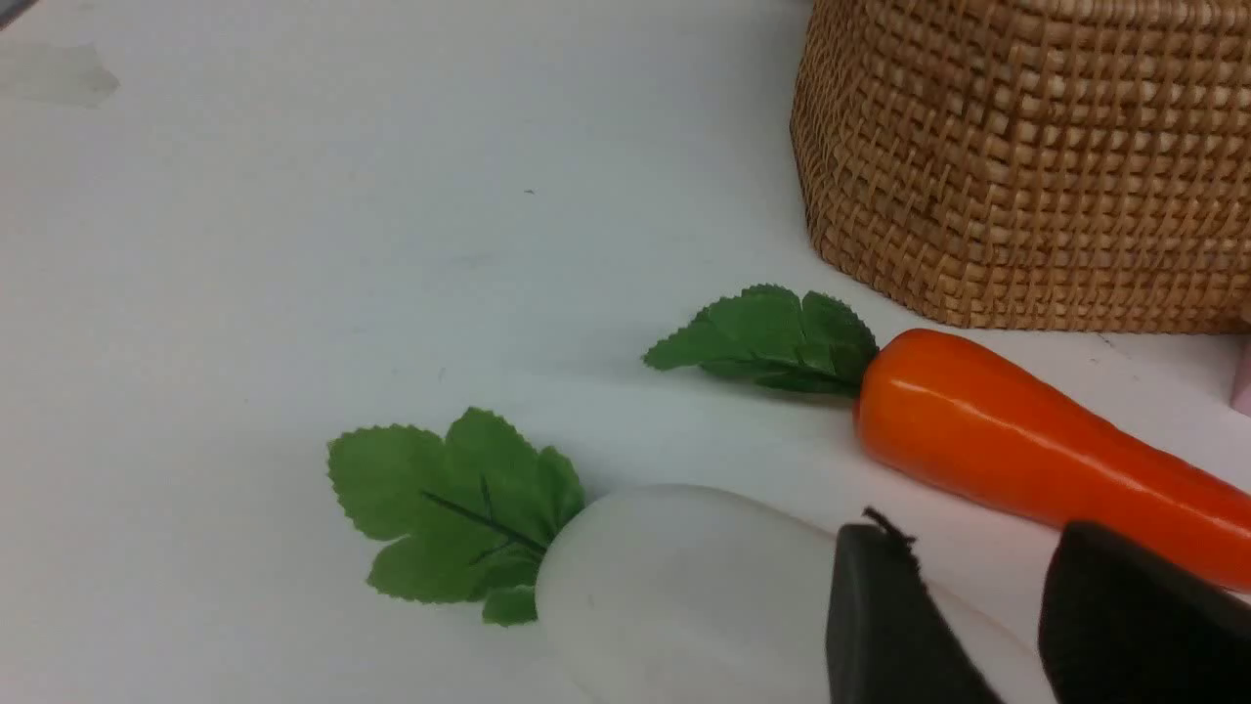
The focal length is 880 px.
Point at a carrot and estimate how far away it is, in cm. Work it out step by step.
Location: (1025, 449)
Endpoints: (1043, 524), (1085, 408)
Apparent size = √((1085 − 1043)² + (524 − 408)²) = 123 px
Actual size ≈ 3.5 cm
Distance = focal length × actual size / apparent size = 880 × 3.5 / 123 = 25.0 cm
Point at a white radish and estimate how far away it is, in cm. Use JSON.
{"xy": [674, 577], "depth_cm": 23.0}
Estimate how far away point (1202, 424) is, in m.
0.29
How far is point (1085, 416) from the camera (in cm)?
25.3
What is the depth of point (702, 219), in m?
0.36
